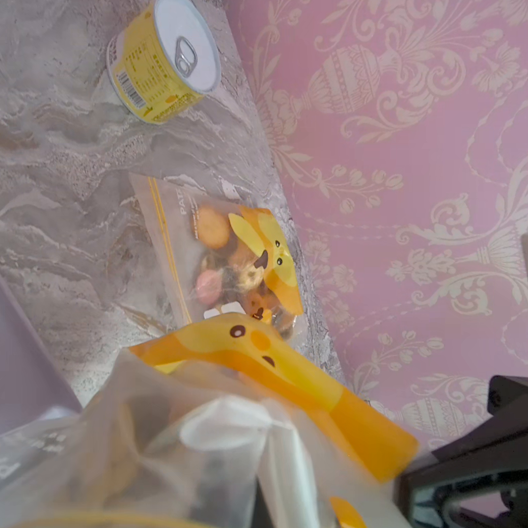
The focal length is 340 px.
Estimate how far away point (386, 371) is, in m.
0.630
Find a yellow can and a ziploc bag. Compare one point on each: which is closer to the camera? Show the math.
Yellow can: pixel (163, 56), depth ≈ 25.2 cm
Ziploc bag: pixel (221, 242), depth ≈ 32.9 cm
Depths: 25.2 < 32.9
Closer to the camera: yellow can
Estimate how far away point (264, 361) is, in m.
0.139
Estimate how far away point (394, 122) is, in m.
0.479
